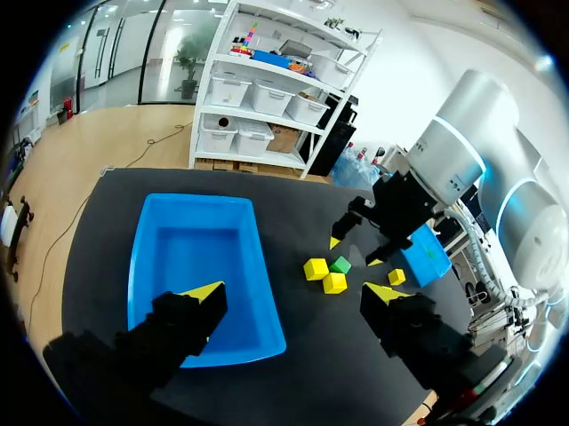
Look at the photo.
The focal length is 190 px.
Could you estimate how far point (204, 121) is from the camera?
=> 1187 millimeters
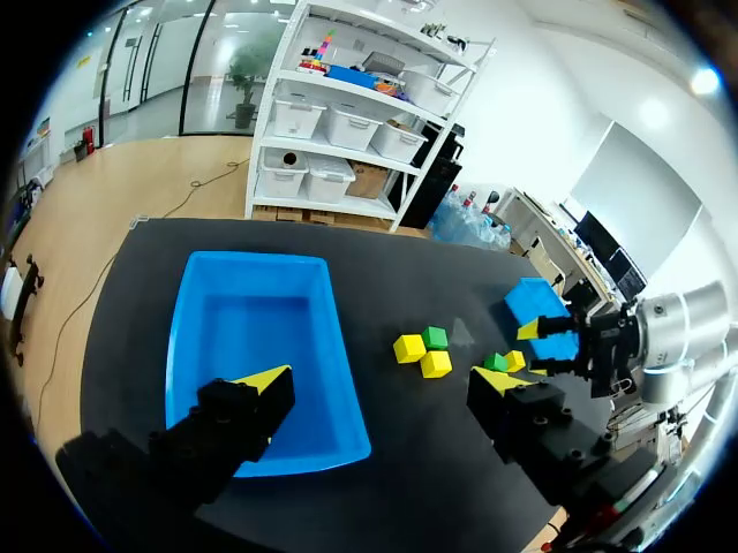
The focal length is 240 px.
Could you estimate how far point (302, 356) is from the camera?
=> 273 millimeters
